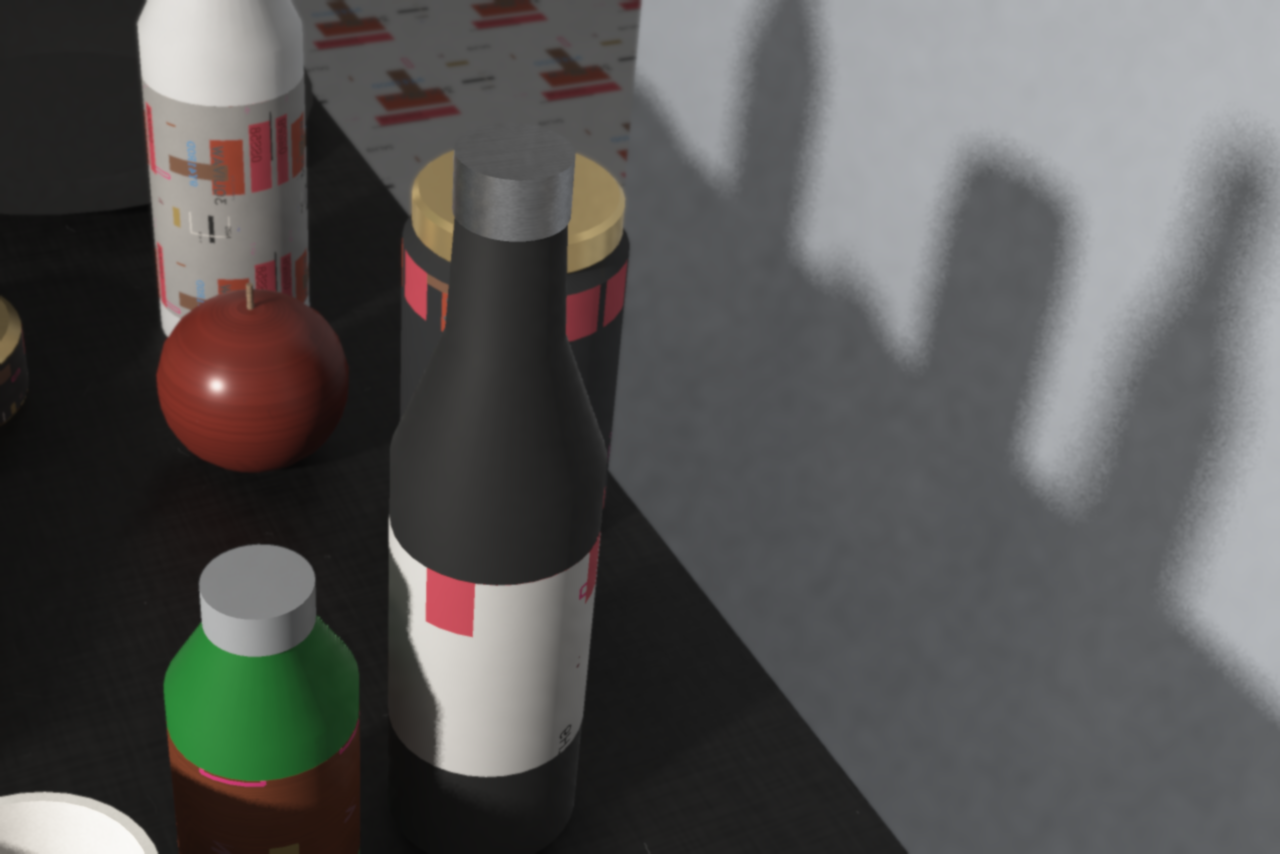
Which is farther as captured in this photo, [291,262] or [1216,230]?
[1216,230]

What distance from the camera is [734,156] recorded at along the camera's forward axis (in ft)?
3.962

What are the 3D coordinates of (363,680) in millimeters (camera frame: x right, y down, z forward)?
(-94, 87, 618)

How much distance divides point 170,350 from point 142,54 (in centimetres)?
11.9

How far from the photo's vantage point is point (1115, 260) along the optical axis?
0.894 meters

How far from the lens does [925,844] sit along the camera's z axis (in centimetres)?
117.6

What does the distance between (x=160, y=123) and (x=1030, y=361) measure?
485 mm

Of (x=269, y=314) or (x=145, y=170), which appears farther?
(x=145, y=170)

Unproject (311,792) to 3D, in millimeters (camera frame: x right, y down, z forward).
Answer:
(-90, 100, 496)

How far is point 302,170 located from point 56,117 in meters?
0.239

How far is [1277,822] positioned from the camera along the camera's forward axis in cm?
87.6

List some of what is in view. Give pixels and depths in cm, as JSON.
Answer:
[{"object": "bottle", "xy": [263, 715], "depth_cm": 47.8}]

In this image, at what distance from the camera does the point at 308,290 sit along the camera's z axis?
78.2 cm

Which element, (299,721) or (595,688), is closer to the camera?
(299,721)

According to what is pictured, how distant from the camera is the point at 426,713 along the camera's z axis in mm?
525

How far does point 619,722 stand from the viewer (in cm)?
61.2

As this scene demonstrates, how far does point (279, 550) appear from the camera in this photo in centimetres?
48.9

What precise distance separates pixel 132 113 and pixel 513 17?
7.685 ft
